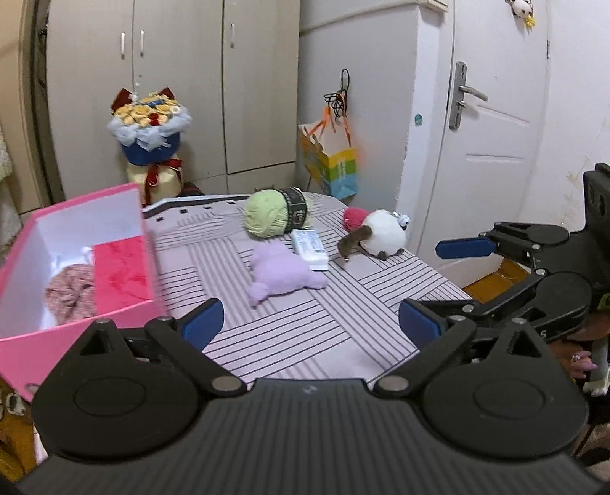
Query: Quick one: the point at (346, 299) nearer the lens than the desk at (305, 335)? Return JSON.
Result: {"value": false}
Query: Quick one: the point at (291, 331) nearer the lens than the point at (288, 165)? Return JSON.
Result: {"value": true}
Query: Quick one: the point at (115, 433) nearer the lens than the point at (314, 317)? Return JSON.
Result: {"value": true}
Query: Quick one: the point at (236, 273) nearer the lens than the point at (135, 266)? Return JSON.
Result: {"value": false}
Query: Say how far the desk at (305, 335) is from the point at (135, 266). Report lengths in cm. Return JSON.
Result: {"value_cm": 23.9}
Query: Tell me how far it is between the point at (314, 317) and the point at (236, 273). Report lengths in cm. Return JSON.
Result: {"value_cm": 13.5}
